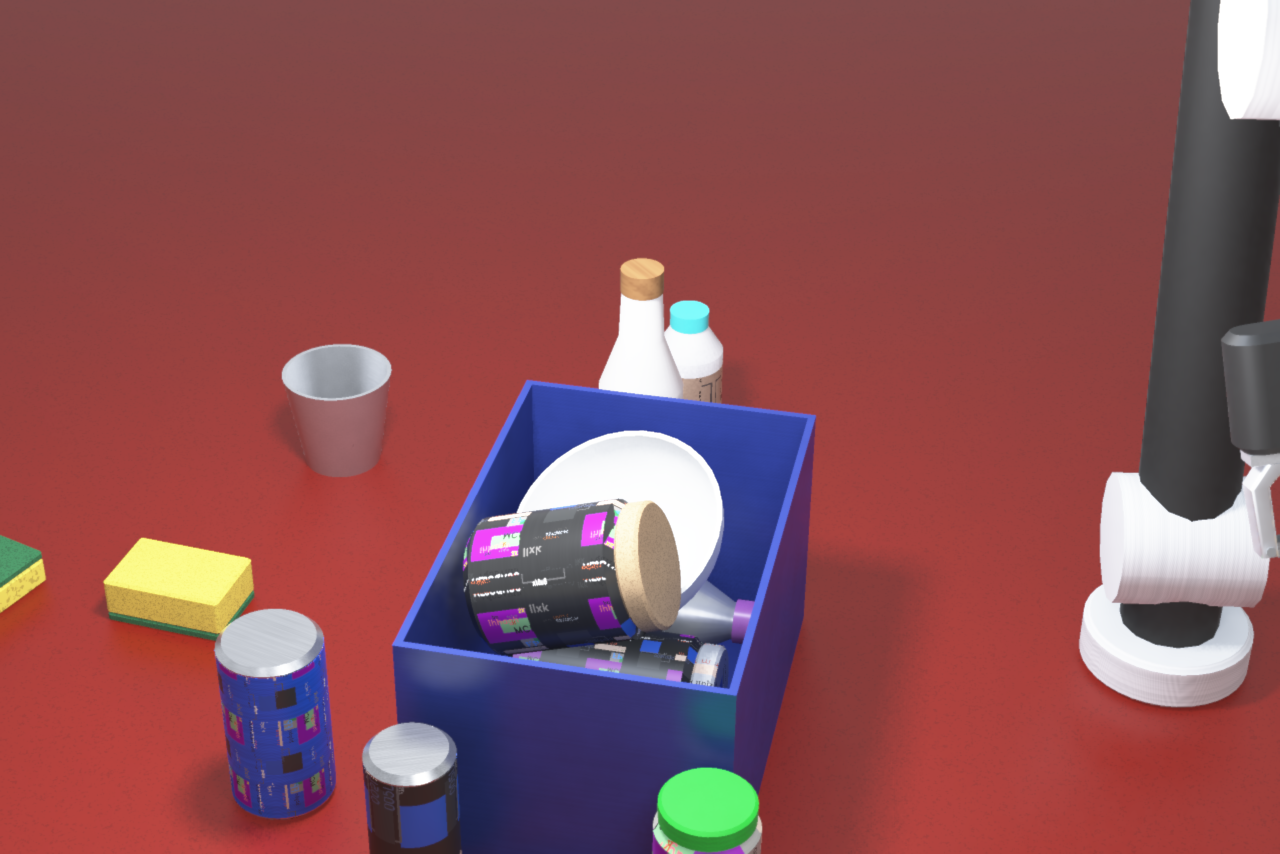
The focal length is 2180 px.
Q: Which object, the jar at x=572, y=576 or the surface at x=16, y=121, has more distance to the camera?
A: surface at x=16, y=121
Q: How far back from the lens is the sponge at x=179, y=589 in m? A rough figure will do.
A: 1.5
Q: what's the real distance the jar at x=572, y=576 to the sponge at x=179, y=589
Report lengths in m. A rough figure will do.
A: 0.4
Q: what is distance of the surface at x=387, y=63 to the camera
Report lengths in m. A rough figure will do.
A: 2.4
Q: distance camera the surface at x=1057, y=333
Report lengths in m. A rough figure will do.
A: 1.9
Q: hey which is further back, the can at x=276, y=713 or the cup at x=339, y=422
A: cup
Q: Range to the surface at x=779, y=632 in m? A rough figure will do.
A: 1.4
